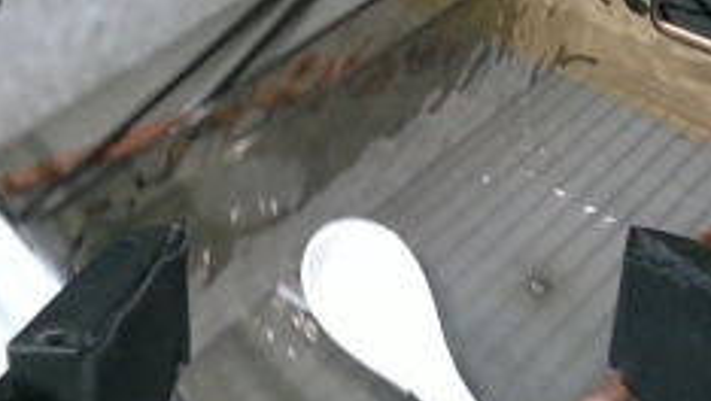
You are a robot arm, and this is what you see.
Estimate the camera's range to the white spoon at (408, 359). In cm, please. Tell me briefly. From the lens, the white spoon at (408, 359) is about 22.3 centimetres away.
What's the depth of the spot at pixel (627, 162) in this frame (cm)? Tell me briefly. The depth of the spot at pixel (627, 162) is 28.7 centimetres.
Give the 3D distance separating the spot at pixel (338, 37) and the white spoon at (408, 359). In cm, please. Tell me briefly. The spot at pixel (338, 37) and the white spoon at (408, 359) are 12.1 centimetres apart.
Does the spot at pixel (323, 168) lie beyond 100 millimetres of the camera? Yep
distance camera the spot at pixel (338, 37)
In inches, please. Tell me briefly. The spot at pixel (338, 37) has a depth from the camera of 9.9 inches.
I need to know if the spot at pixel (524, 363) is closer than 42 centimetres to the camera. Yep
